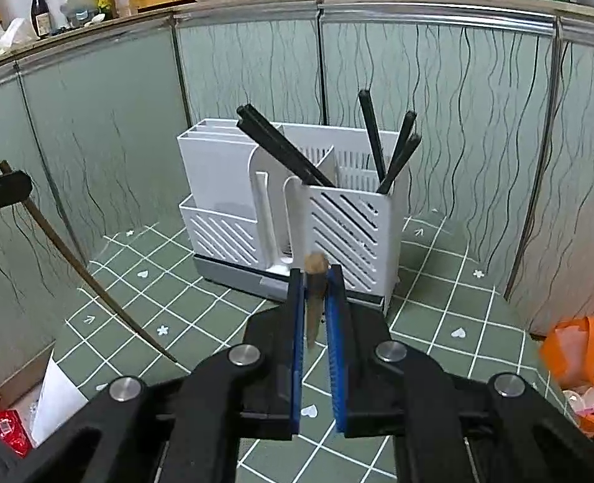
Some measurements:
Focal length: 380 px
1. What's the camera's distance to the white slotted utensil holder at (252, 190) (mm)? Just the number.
361
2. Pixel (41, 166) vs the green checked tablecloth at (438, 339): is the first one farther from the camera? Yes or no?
yes
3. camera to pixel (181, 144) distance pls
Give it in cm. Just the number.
39.5
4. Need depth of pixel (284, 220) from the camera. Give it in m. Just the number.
0.384
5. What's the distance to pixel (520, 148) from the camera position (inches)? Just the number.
22.6
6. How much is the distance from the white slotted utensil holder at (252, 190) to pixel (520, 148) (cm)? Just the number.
49.4
